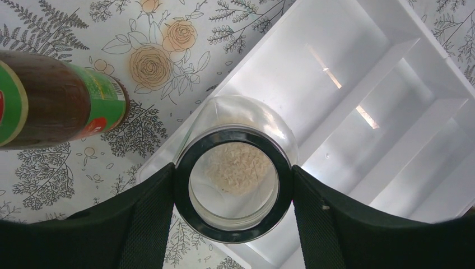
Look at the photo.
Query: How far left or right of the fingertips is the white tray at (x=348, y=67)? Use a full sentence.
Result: I need to move sideways to line up with the white tray at (x=348, y=67), and the move is 115 millimeters right.
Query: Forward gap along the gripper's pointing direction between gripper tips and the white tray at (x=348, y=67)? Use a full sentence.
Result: Only counting the approach direction, the white tray at (x=348, y=67) is forward of the fingertip plane by 131 millimeters.
